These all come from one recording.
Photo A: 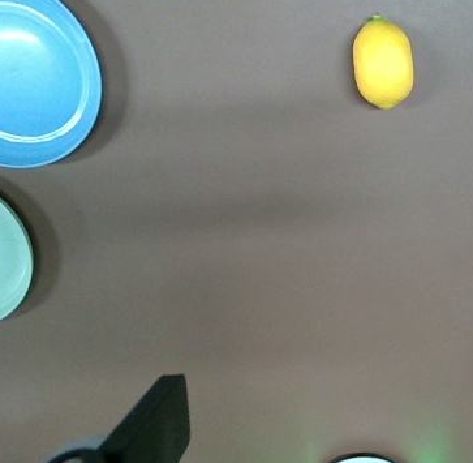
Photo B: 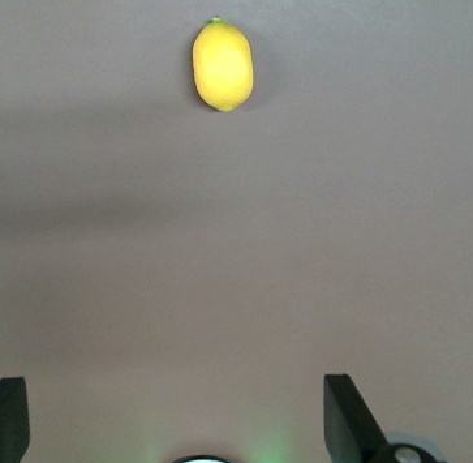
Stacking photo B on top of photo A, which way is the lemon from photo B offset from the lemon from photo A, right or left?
Left.
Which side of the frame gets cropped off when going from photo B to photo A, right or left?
Right.
